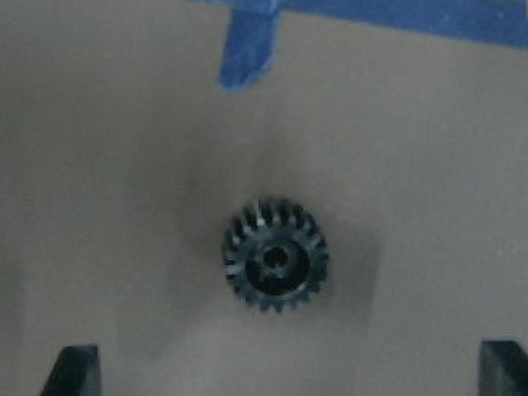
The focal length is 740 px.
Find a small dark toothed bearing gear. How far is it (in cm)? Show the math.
Position in the image: (276, 248)
Opposite edges: (265, 201), (285, 307)
Span in pixels = √((285 − 265)² + (307 − 201)²) = 108 px
Real span ≈ 2.2 cm
Distance = focal length × real span ÷ span in pixels = 740 × 2.2 ÷ 108 = 15.1 cm
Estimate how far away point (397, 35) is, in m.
0.151
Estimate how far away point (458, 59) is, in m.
0.153
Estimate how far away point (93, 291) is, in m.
0.161
